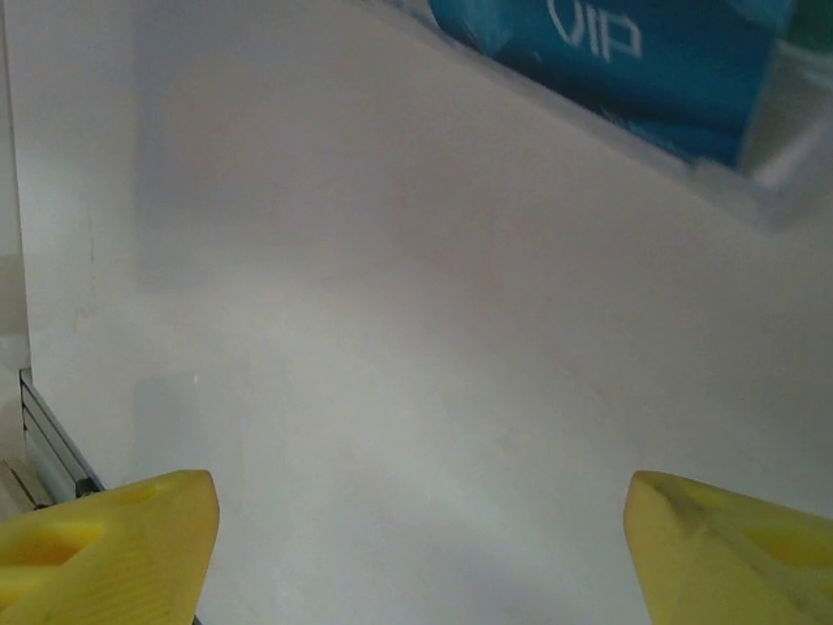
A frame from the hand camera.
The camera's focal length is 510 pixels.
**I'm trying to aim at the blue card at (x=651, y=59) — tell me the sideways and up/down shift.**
Right 4.4cm; up 7.2cm

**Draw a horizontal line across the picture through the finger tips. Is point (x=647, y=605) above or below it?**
Below

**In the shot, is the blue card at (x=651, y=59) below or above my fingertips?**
Above

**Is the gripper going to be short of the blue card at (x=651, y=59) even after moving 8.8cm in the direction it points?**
No

